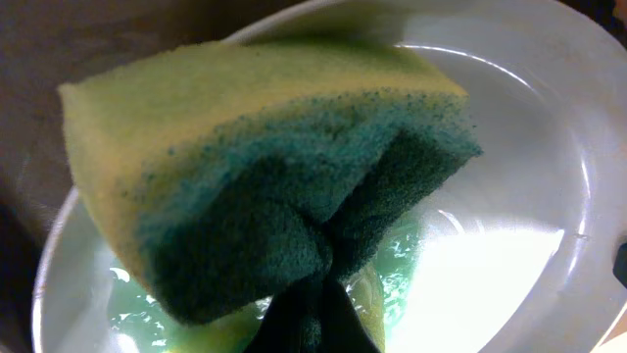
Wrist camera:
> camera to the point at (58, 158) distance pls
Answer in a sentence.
In this image, the depth of the point at (58, 158) is roughly 8.1 centimeters.
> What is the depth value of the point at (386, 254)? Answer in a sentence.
In this image, the depth of the point at (386, 254) is roughly 11.1 centimeters.
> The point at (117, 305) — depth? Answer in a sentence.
In this image, the depth of the point at (117, 305) is roughly 9.7 centimeters.
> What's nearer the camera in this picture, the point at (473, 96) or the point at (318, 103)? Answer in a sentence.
Checking the point at (473, 96) against the point at (318, 103), the one with less depth is the point at (318, 103).
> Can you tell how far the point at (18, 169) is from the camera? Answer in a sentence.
In this image, the depth of the point at (18, 169) is roughly 8.0 centimeters.
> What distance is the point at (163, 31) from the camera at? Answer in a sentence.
The camera's distance to the point at (163, 31) comes out to 7.4 centimeters.
